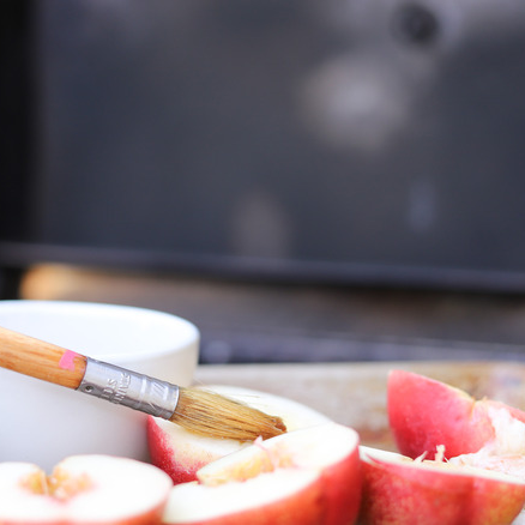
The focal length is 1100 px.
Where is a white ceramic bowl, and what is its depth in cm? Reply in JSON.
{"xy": [43, 404], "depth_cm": 36.5}
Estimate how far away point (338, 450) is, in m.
0.339
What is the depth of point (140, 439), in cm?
38.7
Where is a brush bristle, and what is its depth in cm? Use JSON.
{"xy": [223, 417], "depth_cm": 37.6}
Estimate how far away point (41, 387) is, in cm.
36.4
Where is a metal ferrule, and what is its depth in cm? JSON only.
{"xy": [130, 388], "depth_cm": 36.1}
